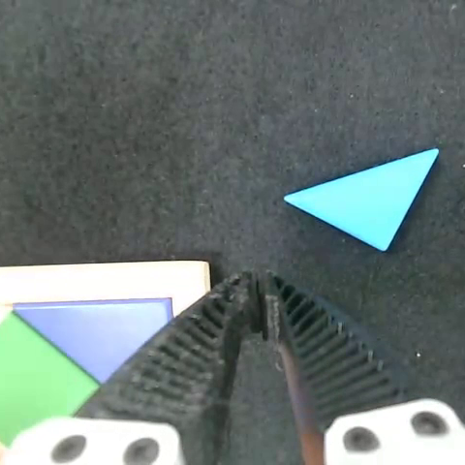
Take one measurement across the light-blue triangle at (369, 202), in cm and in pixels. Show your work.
Physical span ≈ 2.5 cm
Endpoints: (360, 172), (385, 250)
Span in the image = sqrt((385 - 360)^2 + (250 - 172)^2) = 82 px
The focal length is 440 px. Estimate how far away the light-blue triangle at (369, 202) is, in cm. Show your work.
Distance from the camera = focal length * physical span / span in the image = 440 * 2.5 / 82 = 13.4 cm
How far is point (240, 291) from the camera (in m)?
0.118
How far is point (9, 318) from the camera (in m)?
0.135
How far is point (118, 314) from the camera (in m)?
0.135
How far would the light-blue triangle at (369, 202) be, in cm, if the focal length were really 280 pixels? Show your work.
Distance from the camera = focal length * physical span / span in the image = 280 * 2.5 / 82 = 8.5 cm
